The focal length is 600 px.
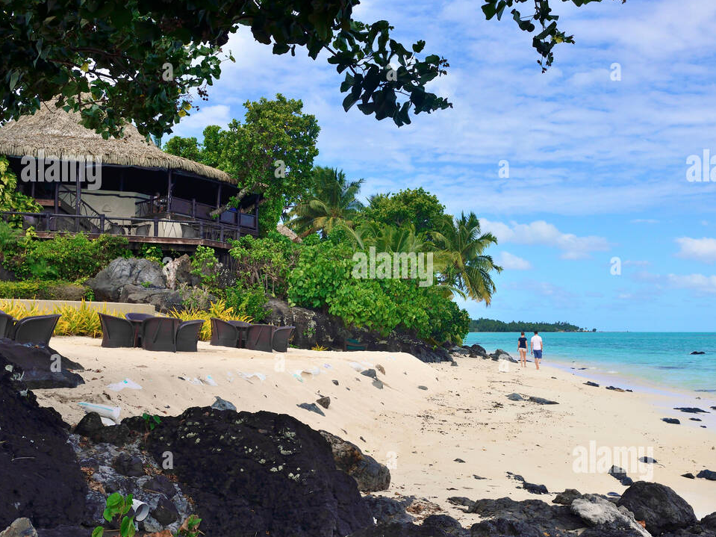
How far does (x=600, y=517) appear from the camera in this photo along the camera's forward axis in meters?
5.37

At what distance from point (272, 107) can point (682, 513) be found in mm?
29131

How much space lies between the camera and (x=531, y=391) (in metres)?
18.5

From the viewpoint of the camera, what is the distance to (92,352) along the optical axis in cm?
1092

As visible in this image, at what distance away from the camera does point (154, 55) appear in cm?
656

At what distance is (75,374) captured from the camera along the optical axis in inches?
307

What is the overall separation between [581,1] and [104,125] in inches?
236

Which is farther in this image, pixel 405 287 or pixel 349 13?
pixel 405 287

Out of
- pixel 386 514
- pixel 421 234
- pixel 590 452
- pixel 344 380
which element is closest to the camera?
pixel 386 514

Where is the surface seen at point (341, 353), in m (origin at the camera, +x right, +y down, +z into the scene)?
(-0.47, 2.49, 17.43)

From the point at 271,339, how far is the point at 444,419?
5.06 m

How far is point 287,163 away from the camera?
1252 inches

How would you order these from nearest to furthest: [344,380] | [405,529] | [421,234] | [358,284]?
[405,529]
[344,380]
[358,284]
[421,234]

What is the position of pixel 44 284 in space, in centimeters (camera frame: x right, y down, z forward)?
(-1016, 54, 2016)

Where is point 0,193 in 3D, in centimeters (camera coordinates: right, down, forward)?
(-1381, -285, 2431)

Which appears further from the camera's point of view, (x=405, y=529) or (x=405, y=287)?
(x=405, y=287)

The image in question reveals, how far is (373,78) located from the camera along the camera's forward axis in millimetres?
4331

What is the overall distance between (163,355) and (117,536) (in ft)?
26.3

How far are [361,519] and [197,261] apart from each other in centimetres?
1900

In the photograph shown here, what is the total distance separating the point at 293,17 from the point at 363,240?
2151 cm

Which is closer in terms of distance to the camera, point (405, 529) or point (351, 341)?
point (405, 529)

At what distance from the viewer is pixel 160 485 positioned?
5113 mm

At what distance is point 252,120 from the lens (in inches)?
1253
